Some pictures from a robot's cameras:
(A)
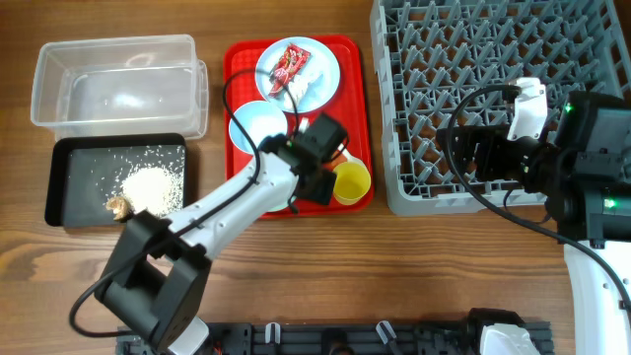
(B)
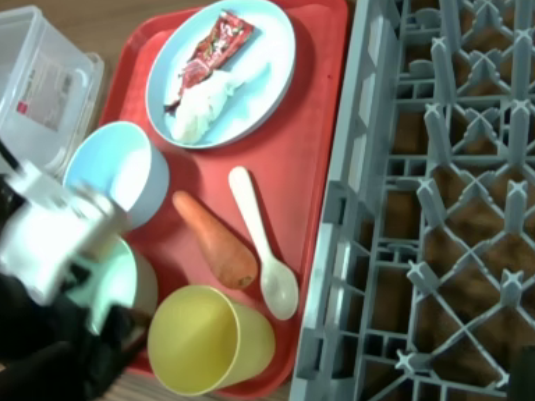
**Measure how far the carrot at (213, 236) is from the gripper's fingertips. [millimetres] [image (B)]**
324 millimetres.

